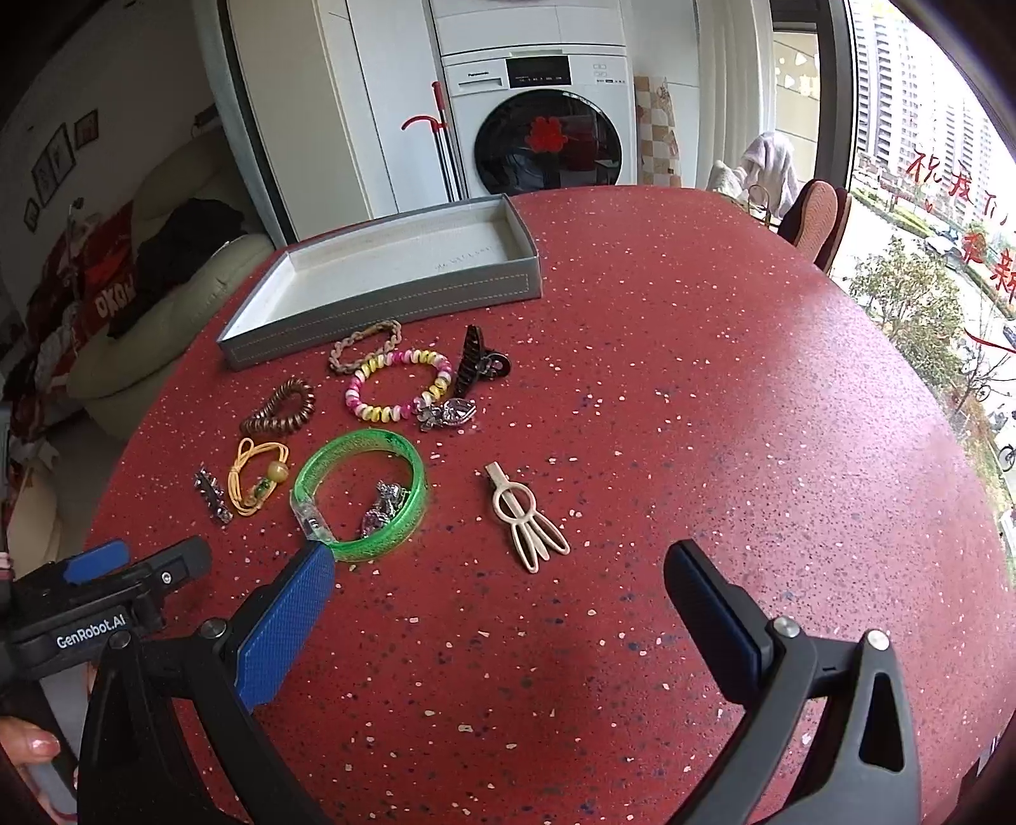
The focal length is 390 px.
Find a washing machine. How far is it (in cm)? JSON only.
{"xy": [545, 139], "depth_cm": 100.6}
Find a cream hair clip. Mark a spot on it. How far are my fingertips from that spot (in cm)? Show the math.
Where the fingertips would meet: at (500, 541), depth: about 12.9 cm
Cream hair clip: at (526, 514), depth: about 17.1 cm
Ahead = object depth - fingertip depth = 17.1 - 12.9 = 4.2 cm
Right of the fingertips: about 1.2 cm
Down from the fingertips: about 0.0 cm
Total distance = sqrt(ahead^2 + right^2 + down^2) = sqrt(4.2^2 + 1.2^2 + 0.0^2) = 4.4 cm
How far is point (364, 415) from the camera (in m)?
0.227
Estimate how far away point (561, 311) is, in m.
0.278
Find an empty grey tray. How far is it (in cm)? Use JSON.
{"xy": [380, 304], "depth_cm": 27.9}
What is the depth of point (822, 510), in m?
0.146
